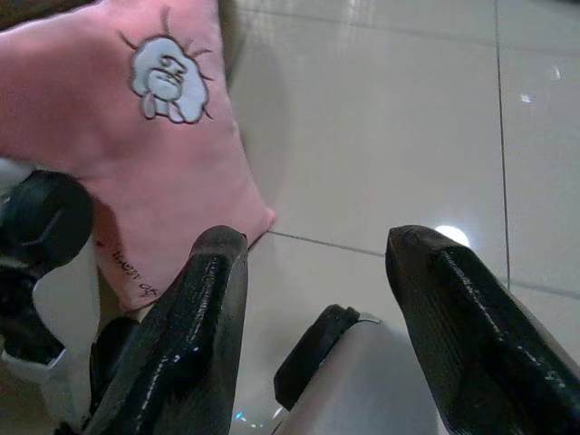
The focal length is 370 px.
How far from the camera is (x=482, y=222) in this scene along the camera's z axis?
59.8cm

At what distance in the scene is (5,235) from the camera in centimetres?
26.8

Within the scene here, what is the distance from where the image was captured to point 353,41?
79.5 cm

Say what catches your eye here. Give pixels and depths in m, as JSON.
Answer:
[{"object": "pillow", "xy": [136, 136], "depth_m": 0.340}]

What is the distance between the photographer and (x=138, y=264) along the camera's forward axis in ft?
1.428

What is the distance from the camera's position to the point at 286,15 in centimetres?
83.1

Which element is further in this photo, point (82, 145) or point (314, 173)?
point (314, 173)

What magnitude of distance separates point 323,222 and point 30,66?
0.426 m

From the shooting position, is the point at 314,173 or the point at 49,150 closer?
the point at 49,150

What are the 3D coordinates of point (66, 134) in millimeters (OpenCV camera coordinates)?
(-192, -68, 315)

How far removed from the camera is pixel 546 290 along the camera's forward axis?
0.547 metres

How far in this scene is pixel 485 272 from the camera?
70mm

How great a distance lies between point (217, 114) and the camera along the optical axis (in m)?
0.370

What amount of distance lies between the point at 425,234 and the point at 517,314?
0.030 m

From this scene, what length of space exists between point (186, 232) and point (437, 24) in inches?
28.64

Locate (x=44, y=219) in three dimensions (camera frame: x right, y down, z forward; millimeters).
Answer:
(-191, 4, 284)

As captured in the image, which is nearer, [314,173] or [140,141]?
[140,141]

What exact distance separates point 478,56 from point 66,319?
857 mm
